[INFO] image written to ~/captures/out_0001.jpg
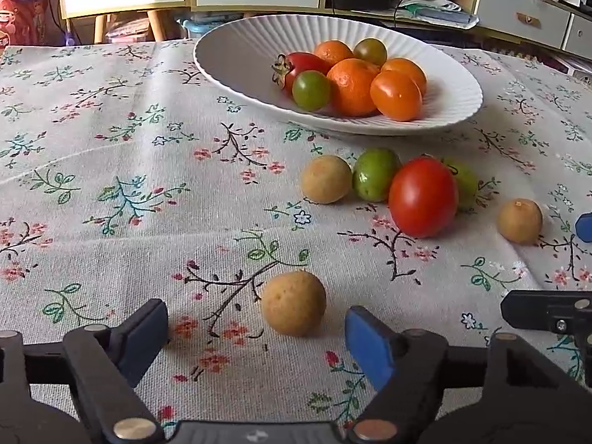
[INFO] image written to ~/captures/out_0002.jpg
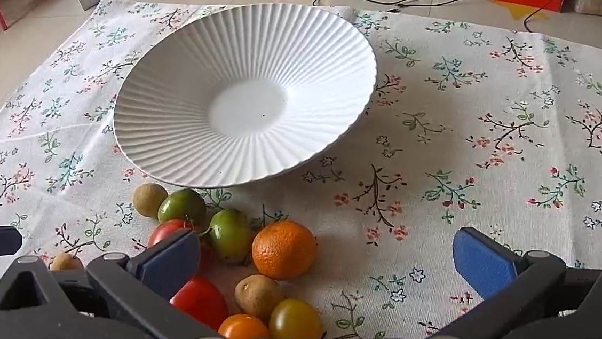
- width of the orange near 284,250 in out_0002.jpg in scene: 3.7 cm
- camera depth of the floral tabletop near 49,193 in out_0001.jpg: 21.6 cm
